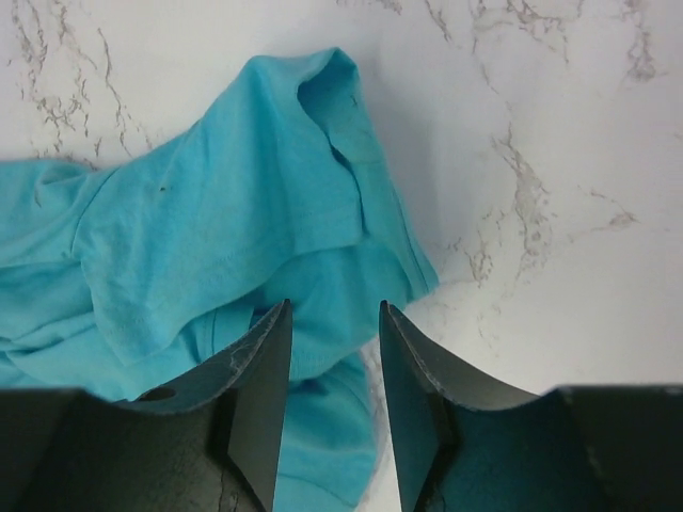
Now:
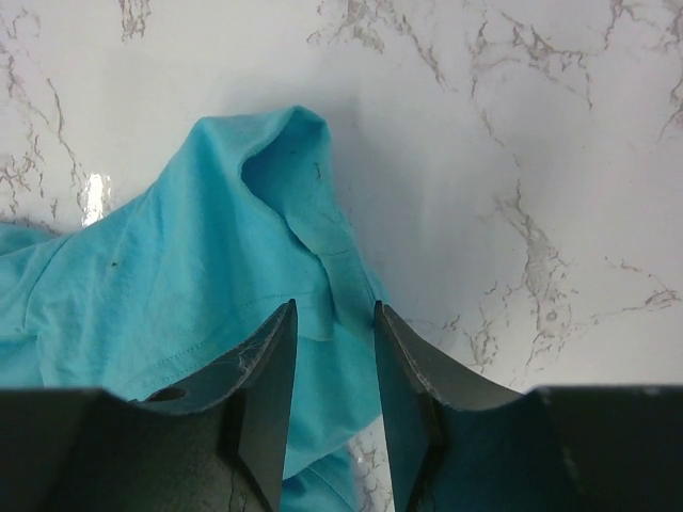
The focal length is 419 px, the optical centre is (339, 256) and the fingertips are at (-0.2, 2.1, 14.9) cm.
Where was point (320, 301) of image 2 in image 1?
[353, 211]
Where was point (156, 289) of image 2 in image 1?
[203, 208]
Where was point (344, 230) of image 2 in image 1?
[377, 144]
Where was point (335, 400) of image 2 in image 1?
[361, 302]
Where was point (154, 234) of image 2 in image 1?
[200, 162]
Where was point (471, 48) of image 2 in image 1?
[472, 12]
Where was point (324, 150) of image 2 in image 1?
[357, 87]
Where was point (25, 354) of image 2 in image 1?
[69, 277]
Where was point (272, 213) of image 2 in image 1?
[318, 132]
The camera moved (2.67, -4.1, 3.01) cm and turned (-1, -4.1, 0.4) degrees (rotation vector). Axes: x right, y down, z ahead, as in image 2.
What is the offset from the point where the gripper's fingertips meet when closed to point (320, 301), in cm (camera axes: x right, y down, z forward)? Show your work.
Match in image 1: (353, 211)
Lens distortion: small
Corrected for the turn = (353, 211) rotated by (1, 4.1, -0.4) degrees = (383, 203)
Parallax in y = 203 - 301 = -98 px
Pixels from centre = 203 - 256 = -53 px
Depth = (focal length * move down - pixels from centre * move ahead) / parallax = (419 * (-4.1) - (-53) * 3.01) / (-98) = (-1717.9 - (-159.53)) / (-98) = -1558.37 / (-98) = 15.9 cm
Right of the camera = (x - centre x) * depth / focal length = (320 - 339) * 15.9 / 419 = -0.7 cm
Down from the camera = (y - centre y) * depth / focal length = (301 - 256) * 15.9 / 419 = 1.7 cm
From the fingertips = (right, down, depth) - fingertips = (-0.7, 1.7, 15.9) - (-0.2, 2.1, 14.9) = (-0.5, -0.4, 1.0) cm
Between the fingers? maybe
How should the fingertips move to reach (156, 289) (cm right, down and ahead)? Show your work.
Match in image 1: (203, 208)
Lens distortion: small
Corrected for the turn = (203, 208) rotated by (1, 4.1, -0.4) degrees = (235, 202)
Parallax in y = 202 - 289 = -87 px
Pixels from centre = 202 - 256 = -54 px
Depth = (focal length * move down - pixels from centre * move ahead) / parallax = (419 * (-4.1) - (-54) * 3.01) / (-87) = (-1717.9 - (-162.54)) / (-87) = -1555.36 / (-87) = 17.9 cm
Right of the camera = (x - centre x) * depth / focal length = (156 - 339) * 17.9 / 419 = -7.8 cm
Down from the camera = (y - centre y) * depth / focal length = (289 - 256) * 17.9 / 419 = 1.4 cm
From the fingertips = (right, down, depth) - fingertips = (-7.8, 1.4, 17.9) - (-0.2, 2.1, 14.9) = (-7.6, -0.7, 3.0) cm
Between the fingers? no
